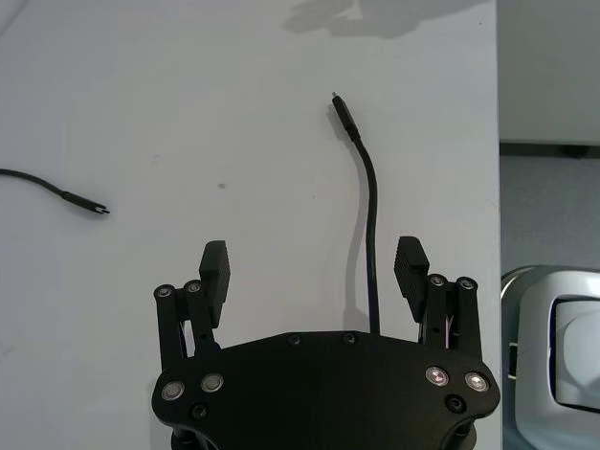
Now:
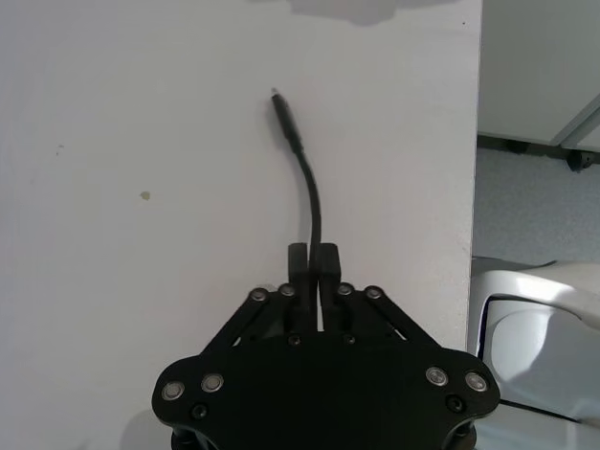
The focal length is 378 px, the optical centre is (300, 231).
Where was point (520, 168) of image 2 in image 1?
[581, 173]
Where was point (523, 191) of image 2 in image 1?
[588, 195]
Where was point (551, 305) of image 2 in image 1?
out of view
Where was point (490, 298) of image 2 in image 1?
[557, 300]
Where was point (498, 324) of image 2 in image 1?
[568, 326]
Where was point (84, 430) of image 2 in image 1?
hidden
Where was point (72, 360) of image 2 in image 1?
hidden
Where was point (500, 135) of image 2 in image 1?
[555, 141]
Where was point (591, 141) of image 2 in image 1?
out of view
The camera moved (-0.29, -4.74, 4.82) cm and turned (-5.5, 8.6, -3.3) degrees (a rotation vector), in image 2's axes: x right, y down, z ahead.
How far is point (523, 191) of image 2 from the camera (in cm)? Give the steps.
Same point in image 1: (588, 195)
Lens distortion: small
Without the rotation = (588, 195) rotated by (5.5, -8.6, 3.3) degrees = (512, 177)
Parallax in y = 177 − 191 = -14 px
Pixels from centre = 177 − 231 = -54 px
Depth = (focal length × move down − pixels from centre × move ahead) / parallax = (378 × (-4.74) − (-54) × 4.82) / (-14) = (-1791.72 − (-260.28)) / (-14) = -1531.44 / (-14) = 109.4 cm
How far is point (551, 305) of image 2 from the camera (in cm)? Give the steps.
Same point in image 1: out of view, so can't triangulate
Depth by eye ≈ 70.2 cm
